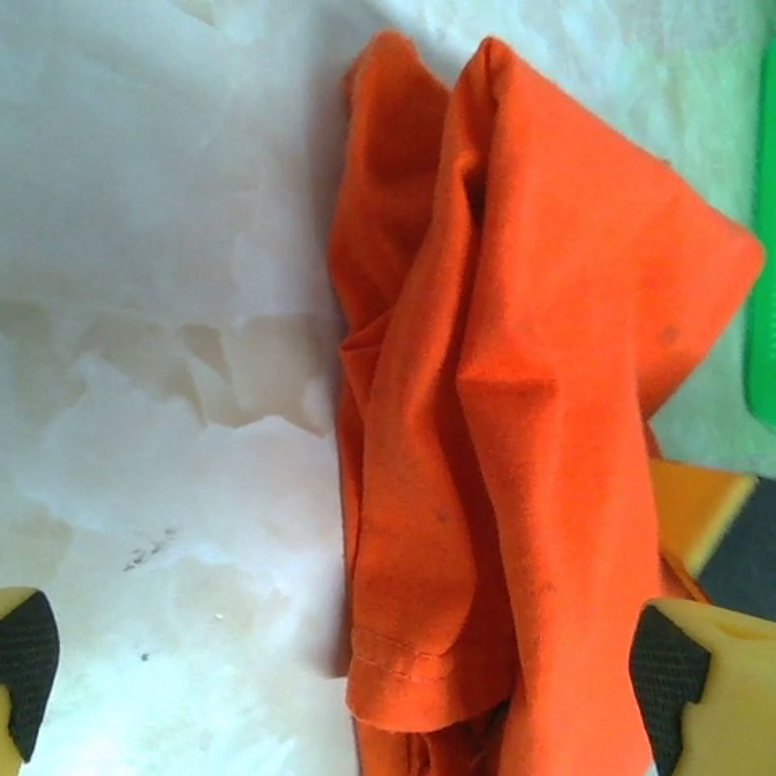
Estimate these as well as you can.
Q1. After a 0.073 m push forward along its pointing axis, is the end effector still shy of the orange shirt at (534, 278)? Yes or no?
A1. no

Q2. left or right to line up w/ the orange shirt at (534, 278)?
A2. right

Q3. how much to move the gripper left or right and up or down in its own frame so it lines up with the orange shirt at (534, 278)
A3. right by 0.039 m, up by 0.036 m

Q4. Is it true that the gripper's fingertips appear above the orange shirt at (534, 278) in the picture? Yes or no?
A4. no

